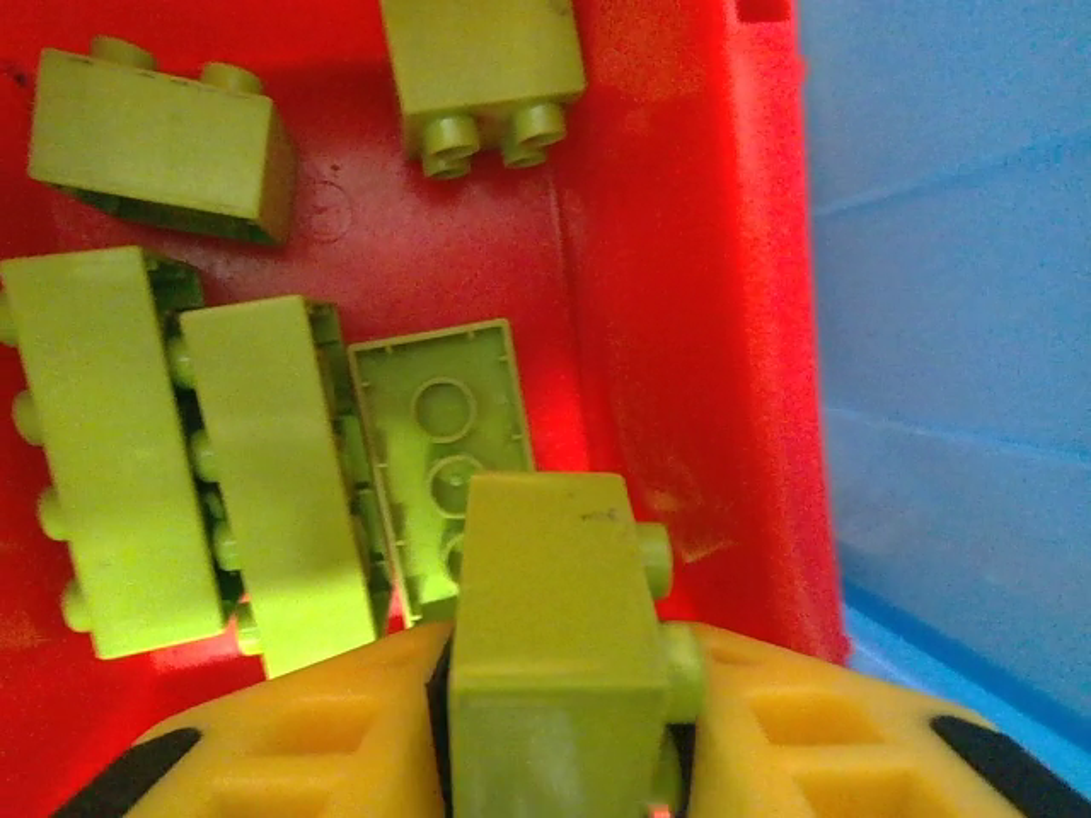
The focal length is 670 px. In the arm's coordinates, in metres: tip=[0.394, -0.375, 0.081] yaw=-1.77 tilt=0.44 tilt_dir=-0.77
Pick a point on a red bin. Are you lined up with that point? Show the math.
Red bin: at (684, 256)
Spot straight below the gripper: (564, 653)
Offset right in the image ≈ 0.018 m
Offset up in the image ≈ 0.055 m
Image right, in the arm's axes = (cos(yaw), sin(yaw)) = (cos(-1.77), sin(-1.77)) = (-0.198, -0.980)
Image up, in the arm's axes = (-sin(yaw), cos(yaw)) = (0.980, -0.198)
Move = offset right · image right + offset up · image up = 0.018 · (-0.198, -0.980) + 0.055 · (0.980, -0.198) = (0.050, -0.029) m
Goal = tip + move = (0.394, -0.375) + (0.050, -0.029) = (0.444, -0.404) m
Length of the move = √(0.050² + (-0.029)²) = 0.058 m
Lined up (within 0.02 m)? 0.058 ≥ 0.02, so no
